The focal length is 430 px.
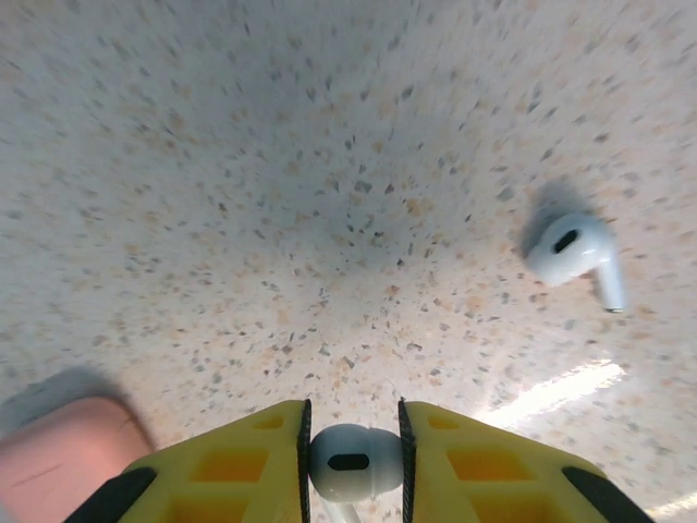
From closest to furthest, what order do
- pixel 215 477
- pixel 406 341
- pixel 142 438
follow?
1. pixel 215 477
2. pixel 406 341
3. pixel 142 438

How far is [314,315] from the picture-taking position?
0.137 metres

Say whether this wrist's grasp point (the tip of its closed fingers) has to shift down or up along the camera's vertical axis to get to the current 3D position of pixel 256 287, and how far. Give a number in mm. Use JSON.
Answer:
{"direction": "up", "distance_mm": 28}

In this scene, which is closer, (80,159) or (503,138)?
(503,138)

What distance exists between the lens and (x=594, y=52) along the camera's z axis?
107 millimetres

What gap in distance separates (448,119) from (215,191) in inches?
2.85

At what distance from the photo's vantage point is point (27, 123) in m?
0.137

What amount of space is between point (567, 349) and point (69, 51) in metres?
0.176

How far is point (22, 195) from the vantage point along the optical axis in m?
0.143

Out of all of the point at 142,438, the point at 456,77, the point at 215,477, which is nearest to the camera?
the point at 215,477

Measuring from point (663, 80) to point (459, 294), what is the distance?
7.5 cm

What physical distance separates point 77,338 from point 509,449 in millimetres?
151

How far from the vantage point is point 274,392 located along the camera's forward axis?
146mm

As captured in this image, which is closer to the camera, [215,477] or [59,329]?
[215,477]

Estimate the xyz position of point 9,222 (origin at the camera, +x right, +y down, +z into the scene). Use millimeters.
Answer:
(-119, -15, 147)

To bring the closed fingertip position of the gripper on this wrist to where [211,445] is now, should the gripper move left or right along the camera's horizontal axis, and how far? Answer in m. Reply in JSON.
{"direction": "left", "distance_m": 0.024}

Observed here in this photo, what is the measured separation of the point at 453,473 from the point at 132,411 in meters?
0.138

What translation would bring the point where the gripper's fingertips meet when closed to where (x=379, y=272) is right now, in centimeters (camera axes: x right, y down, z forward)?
(0.8, -3.2, 3.7)

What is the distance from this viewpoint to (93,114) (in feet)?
0.435

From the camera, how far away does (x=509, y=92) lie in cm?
11.2

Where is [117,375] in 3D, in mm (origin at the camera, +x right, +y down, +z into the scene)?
(-85, 40, 155)

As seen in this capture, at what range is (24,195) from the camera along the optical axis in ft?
0.470

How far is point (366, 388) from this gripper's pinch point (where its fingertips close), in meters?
0.047

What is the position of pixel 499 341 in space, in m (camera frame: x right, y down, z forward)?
(0.045, 0.023, 0.129)

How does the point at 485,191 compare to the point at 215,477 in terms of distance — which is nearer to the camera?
the point at 215,477

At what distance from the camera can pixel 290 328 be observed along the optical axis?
0.456 ft

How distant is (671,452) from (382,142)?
0.420 ft
